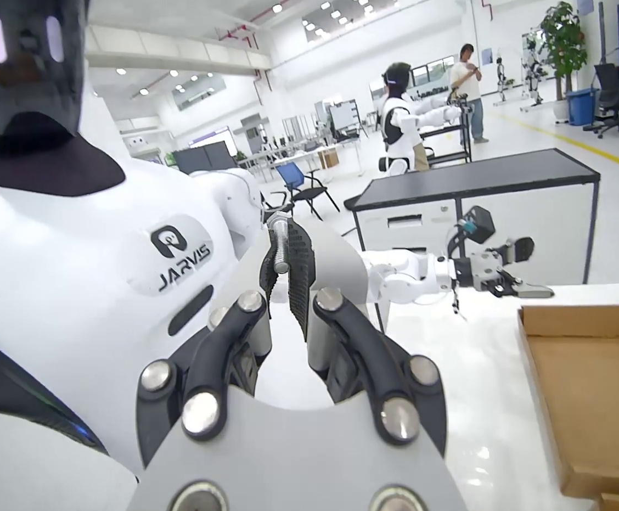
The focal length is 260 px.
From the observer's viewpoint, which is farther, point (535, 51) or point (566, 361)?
point (535, 51)

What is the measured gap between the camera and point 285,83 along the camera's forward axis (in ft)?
19.602

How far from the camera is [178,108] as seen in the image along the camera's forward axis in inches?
221.80

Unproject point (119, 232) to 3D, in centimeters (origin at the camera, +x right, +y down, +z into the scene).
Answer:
(-18.3, -2.1, 24.5)

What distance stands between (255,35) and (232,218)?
7490 millimetres

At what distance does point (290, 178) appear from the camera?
282.5 cm

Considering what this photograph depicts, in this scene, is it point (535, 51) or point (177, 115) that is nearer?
point (535, 51)

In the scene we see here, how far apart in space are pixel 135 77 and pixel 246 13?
262.6cm

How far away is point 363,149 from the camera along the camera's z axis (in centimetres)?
486.7

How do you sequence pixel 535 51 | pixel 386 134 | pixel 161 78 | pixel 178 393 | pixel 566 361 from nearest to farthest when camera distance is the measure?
pixel 178 393
pixel 566 361
pixel 386 134
pixel 535 51
pixel 161 78

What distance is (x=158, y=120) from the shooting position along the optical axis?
5500mm

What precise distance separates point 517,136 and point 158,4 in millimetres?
6014

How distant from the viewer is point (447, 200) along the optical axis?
0.820m

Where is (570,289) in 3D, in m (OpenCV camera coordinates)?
(0.626, 0.085, 0.611)

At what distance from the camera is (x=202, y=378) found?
66 mm

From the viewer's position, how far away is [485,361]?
0.528 meters

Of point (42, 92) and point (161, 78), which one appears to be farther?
point (161, 78)

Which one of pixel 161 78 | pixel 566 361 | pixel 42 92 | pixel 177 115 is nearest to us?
pixel 42 92

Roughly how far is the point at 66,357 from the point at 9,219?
12.9 centimetres

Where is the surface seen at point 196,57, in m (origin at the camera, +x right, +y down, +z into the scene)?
(-2.287, -3.934, 4.846)

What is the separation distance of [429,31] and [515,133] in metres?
2.821

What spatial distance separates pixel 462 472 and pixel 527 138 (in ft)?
14.519

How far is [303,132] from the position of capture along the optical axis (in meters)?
5.581
